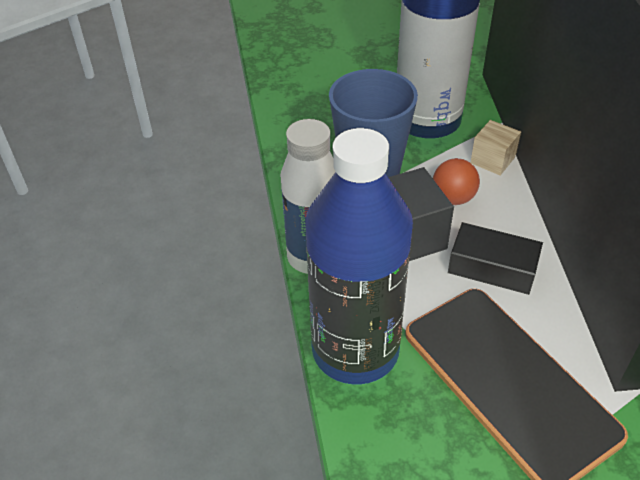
The distance between the lens and the cube at (495,147) is 64 centimetres.
Comparing the block at (495,258) with pixel (413,61), the object at greater depth is pixel (413,61).
Along the camera's viewing axis, the bottle at (358,262) is 42 centimetres out.
The cube at (495,147) lies at a distance from the block at (495,258) of about 13 centimetres.
The ball at (457,180) has a depth from the camera of 60 centimetres.
The range from the camera to pixel (498,114) is 71 centimetres.
The depth of pixel (430,77) is 64 centimetres.
Taking depth into account, the bottle at (358,262) and the ball at (457,180) are 22 centimetres apart.
